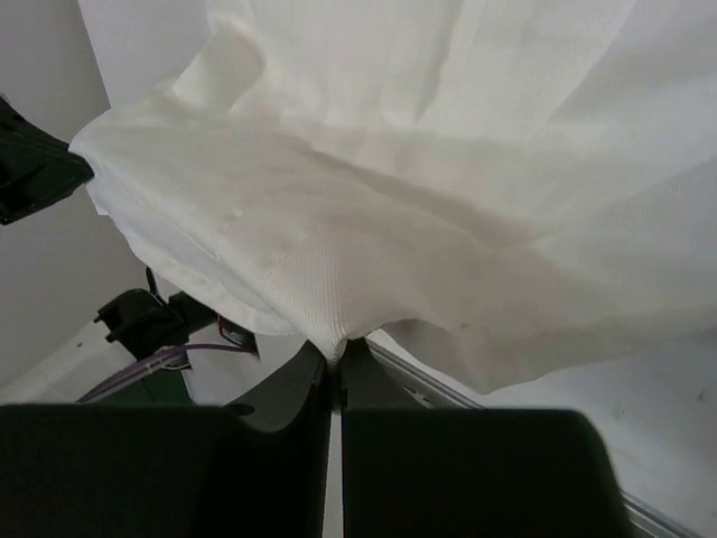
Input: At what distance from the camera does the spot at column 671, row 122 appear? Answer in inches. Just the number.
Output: 7.0
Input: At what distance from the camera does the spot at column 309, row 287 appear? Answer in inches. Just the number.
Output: 5.3
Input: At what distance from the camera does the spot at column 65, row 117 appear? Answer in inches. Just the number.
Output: 28.1
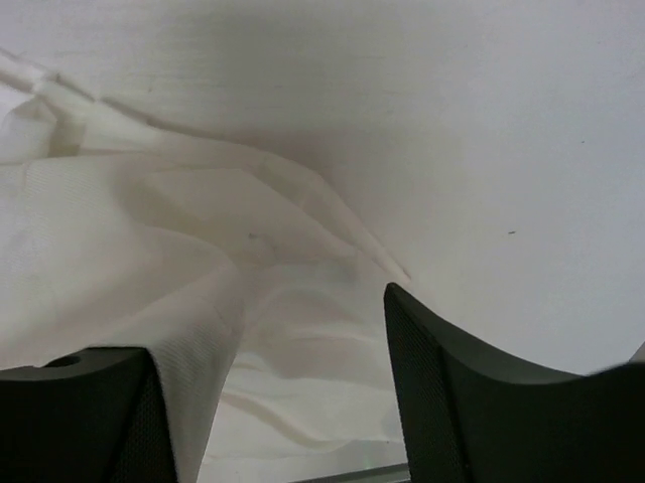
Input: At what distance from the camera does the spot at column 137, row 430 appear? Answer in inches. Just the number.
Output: 3.0
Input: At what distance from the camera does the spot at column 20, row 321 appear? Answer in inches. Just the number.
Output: 7.9
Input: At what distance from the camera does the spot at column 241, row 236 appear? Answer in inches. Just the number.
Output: 7.7
